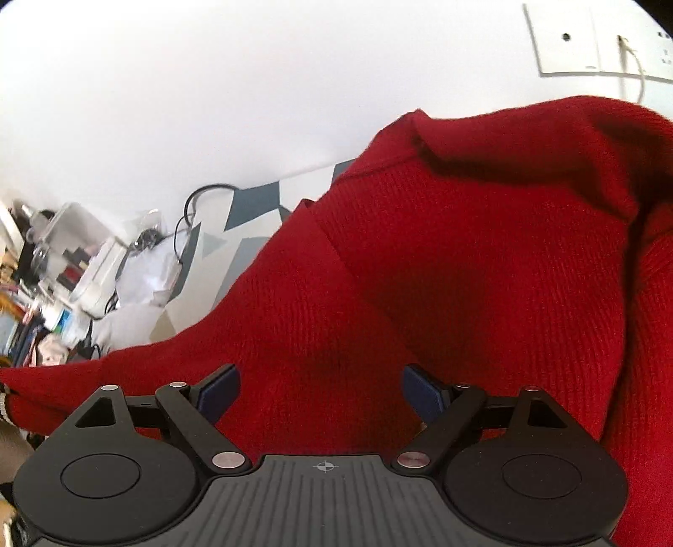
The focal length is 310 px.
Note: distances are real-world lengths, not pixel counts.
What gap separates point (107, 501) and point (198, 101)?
46.5cm

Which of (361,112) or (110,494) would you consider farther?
(361,112)

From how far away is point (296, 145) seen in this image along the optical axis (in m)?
0.41

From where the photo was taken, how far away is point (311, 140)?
0.40 meters

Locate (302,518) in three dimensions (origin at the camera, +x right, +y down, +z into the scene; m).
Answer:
(-0.003, 0.036, 0.041)

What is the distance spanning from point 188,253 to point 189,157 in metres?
0.17

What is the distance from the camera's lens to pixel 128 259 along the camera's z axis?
633 mm

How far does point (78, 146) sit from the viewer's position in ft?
1.43

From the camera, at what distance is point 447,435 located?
63 mm

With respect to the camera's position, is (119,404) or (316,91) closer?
(119,404)

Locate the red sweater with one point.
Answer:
[441, 273]

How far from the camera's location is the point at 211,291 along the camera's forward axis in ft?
1.36

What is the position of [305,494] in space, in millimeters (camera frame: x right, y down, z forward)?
(-3, 35, 46)

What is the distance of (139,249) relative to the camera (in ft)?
2.04

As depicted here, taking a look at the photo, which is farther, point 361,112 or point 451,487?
point 361,112

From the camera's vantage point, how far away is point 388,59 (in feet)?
0.91

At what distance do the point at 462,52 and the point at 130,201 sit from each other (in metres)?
0.66

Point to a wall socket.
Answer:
(588, 38)

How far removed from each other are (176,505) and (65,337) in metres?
0.84
